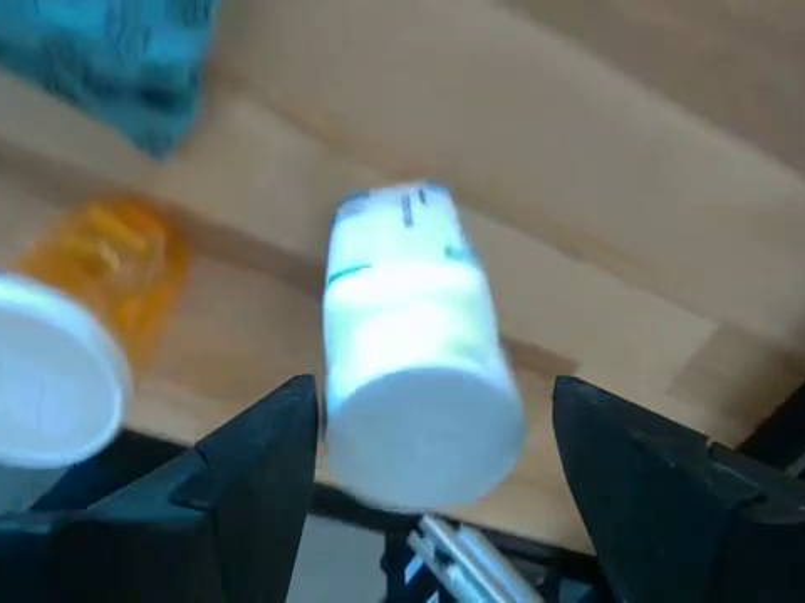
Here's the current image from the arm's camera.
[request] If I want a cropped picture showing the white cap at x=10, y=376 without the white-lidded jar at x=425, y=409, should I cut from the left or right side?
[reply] right
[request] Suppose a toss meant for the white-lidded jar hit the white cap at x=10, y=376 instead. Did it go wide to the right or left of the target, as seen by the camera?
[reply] left
